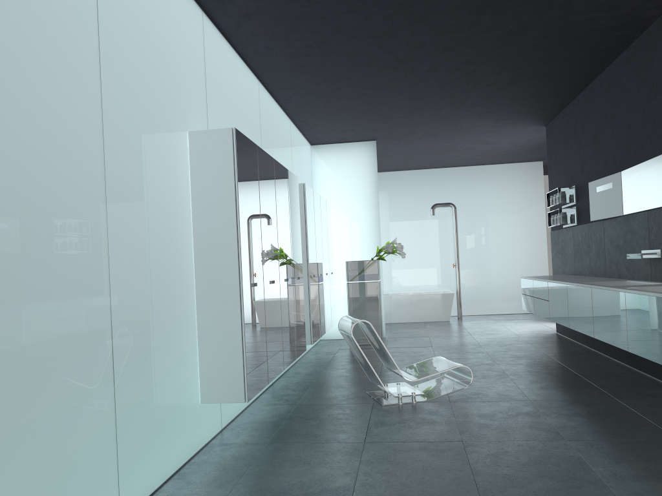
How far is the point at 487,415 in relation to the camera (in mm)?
5186

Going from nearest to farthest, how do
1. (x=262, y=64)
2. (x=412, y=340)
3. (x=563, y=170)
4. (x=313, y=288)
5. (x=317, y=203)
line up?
(x=262, y=64) < (x=313, y=288) < (x=317, y=203) < (x=563, y=170) < (x=412, y=340)

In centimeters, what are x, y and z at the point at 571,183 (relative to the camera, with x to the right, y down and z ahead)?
(383, -123, 913)

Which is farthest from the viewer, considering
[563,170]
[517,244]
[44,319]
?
[517,244]

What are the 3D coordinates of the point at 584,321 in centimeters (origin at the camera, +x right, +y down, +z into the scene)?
(281, 68, 637)

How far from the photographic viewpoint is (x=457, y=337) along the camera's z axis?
10.5 metres

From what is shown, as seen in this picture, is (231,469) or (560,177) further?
(560,177)

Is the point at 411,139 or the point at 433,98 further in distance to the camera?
the point at 411,139

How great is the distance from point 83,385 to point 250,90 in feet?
15.0

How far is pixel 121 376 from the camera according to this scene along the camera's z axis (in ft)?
11.2

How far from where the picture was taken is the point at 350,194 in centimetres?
1099

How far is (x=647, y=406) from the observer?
5.23m

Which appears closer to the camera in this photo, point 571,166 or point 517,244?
point 571,166

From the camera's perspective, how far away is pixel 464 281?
1446 centimetres

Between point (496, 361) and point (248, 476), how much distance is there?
482 centimetres

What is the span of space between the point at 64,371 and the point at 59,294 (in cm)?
38

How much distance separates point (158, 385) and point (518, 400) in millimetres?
3570

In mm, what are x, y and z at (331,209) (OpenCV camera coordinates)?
(19, -981, 11034)

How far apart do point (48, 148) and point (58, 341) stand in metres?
0.95

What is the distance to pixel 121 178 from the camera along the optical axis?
3518 mm

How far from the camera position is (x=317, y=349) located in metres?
9.89

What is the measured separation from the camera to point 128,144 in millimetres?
3625

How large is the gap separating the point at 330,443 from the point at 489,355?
175 inches
